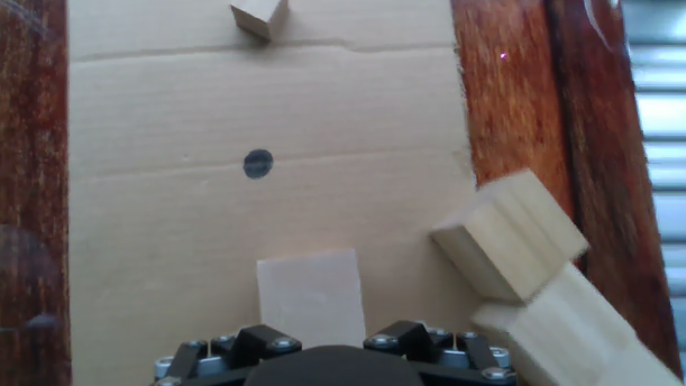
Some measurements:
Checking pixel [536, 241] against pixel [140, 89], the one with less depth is pixel [536, 241].
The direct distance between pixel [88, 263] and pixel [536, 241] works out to 30 centimetres.
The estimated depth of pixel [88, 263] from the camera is 36 centimetres.
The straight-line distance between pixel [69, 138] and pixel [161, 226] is 9 centimetres.
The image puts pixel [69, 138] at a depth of 37 centimetres.
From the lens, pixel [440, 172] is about 37 centimetres away.
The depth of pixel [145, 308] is 35 centimetres.
